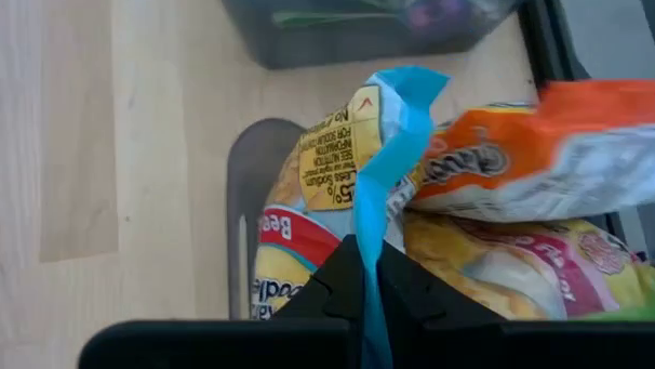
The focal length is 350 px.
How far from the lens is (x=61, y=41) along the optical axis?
0.25 m

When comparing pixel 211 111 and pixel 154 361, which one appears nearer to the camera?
pixel 154 361

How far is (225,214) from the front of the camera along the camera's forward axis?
22.9 cm

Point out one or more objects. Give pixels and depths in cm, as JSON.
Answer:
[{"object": "yellow noodle packet", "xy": [316, 176], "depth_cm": 12.1}, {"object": "orange packet", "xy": [542, 143], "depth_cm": 10.0}]

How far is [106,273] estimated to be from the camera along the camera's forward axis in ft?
0.71

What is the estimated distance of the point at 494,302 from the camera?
11.5cm

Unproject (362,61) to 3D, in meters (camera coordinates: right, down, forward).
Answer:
(0.026, -0.091, 0.257)

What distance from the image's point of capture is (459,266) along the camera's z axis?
12.6 cm

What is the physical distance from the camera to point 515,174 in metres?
0.11

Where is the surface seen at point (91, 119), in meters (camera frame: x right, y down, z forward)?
(-0.161, -0.044, 0.236)

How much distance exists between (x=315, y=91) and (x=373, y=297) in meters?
0.19

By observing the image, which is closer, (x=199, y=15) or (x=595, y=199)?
(x=595, y=199)

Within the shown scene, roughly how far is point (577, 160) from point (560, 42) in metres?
0.22

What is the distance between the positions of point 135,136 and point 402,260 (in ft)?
0.72

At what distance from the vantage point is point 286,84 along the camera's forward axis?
0.25 m

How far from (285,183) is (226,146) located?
0.394 ft

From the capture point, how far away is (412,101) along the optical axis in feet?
0.38

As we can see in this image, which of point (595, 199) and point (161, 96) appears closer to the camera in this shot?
point (595, 199)
